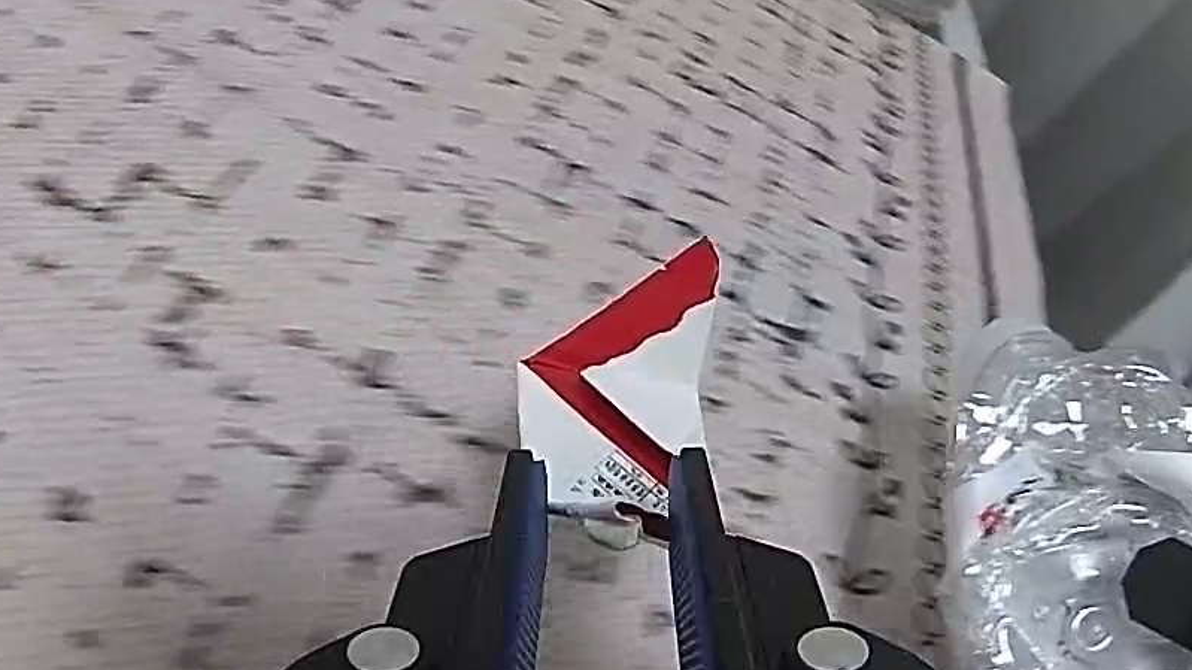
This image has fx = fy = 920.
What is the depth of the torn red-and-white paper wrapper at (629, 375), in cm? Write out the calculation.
Actual size ≈ 3.2 cm
Edge pixels: (518, 367), (700, 381)
Apparent size = sqrt((700 - 518)^2 + (381 - 367)^2) = 183 px
Depth = focal length * actual size / apparent size = 920 * 3.2 / 183 = 16.1 cm
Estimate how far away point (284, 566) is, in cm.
16.7
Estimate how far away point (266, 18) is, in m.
0.285
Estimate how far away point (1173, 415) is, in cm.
17.1
